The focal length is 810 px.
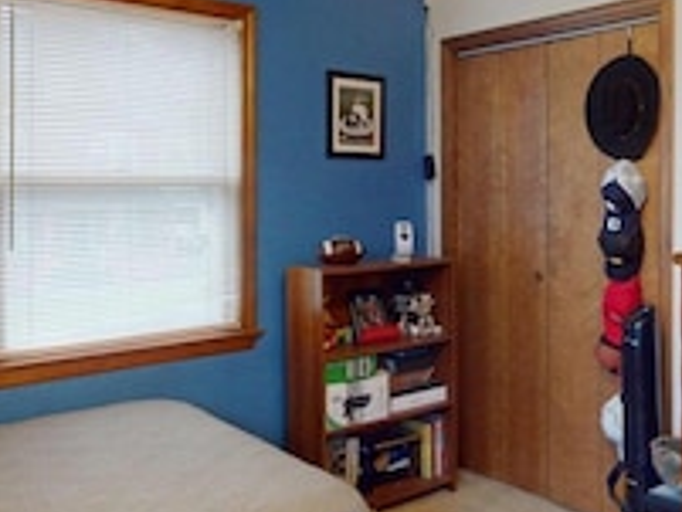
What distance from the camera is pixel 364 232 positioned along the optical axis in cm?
397

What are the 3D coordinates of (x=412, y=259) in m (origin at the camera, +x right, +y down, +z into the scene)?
(0.37, 0.02, 3.80)

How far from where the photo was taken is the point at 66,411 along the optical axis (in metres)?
3.17

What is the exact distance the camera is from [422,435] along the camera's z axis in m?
3.81

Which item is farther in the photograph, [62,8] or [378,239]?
[378,239]

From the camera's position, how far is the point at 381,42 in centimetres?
401

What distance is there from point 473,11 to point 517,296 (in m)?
1.39

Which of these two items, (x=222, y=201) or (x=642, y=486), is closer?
(x=642, y=486)

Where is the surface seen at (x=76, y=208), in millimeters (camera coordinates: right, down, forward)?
(-936, -171, 3257)

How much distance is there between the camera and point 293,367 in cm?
365

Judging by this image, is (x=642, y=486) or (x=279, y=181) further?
(x=279, y=181)

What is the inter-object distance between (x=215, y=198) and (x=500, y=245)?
1.33m

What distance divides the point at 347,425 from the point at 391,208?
1.13 meters

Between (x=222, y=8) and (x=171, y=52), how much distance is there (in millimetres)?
285

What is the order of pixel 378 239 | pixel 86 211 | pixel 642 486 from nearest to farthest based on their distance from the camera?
pixel 642 486 → pixel 86 211 → pixel 378 239

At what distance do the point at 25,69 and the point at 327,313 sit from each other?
145cm

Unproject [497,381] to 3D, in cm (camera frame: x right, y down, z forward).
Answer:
(80, 62, 388)

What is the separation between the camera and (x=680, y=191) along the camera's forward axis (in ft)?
9.68

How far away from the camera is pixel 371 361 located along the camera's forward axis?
363 centimetres

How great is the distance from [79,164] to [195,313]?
74cm

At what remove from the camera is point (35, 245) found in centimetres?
318

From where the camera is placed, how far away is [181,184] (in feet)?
11.4

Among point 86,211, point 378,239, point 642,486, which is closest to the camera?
point 642,486
